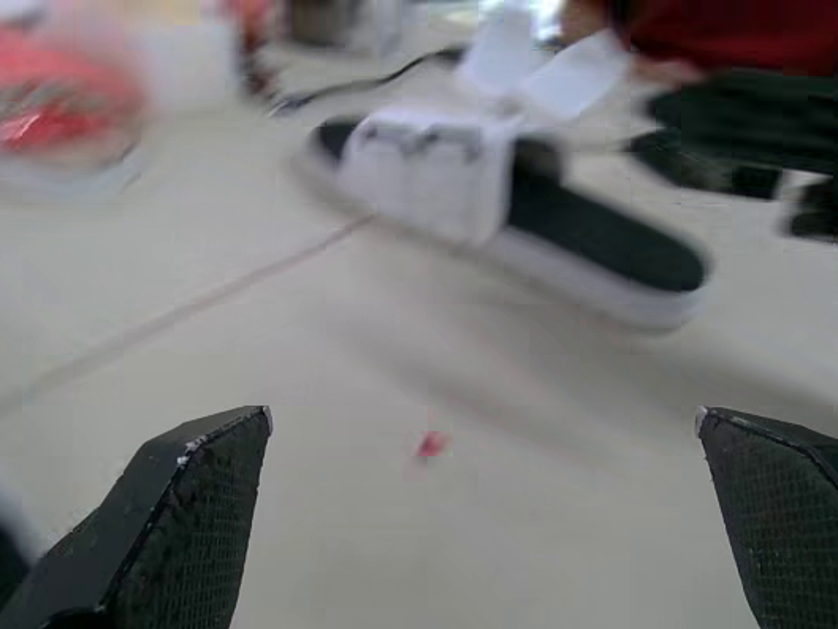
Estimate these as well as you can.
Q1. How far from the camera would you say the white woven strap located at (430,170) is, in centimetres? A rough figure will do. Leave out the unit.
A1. 36

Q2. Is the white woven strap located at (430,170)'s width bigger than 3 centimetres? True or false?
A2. true

